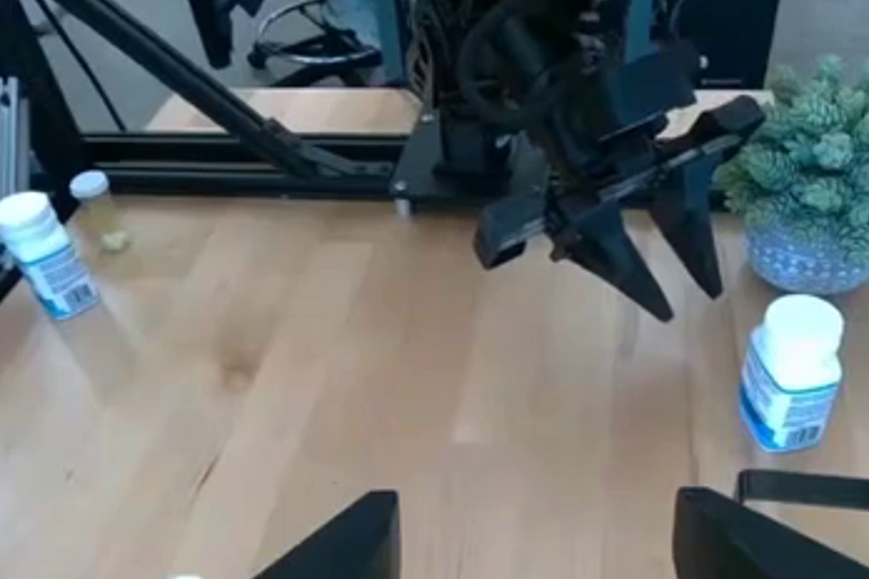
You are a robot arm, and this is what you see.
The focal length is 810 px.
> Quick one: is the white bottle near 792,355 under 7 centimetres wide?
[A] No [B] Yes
B
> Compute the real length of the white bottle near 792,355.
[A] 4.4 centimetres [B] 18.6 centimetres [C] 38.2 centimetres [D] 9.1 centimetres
D
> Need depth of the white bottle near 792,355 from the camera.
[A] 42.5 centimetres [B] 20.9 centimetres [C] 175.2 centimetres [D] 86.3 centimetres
A
